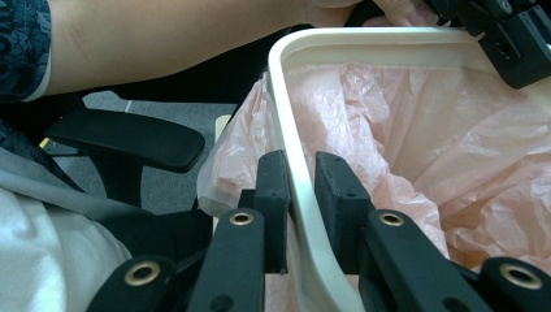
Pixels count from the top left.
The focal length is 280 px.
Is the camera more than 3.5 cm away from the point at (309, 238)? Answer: yes
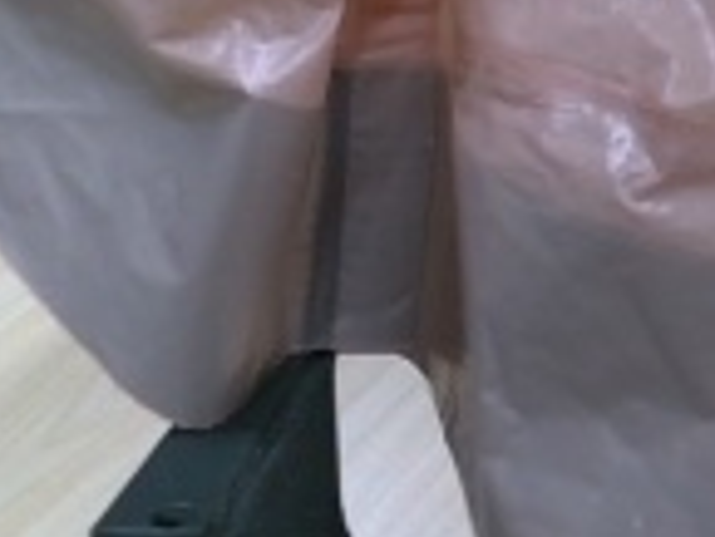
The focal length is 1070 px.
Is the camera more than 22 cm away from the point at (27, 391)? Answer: yes
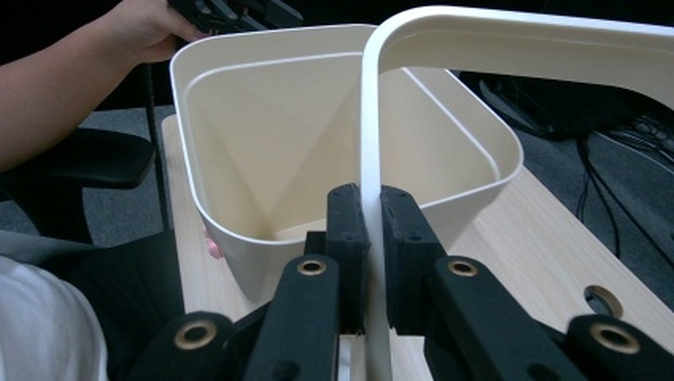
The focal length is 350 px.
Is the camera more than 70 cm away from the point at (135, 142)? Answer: no
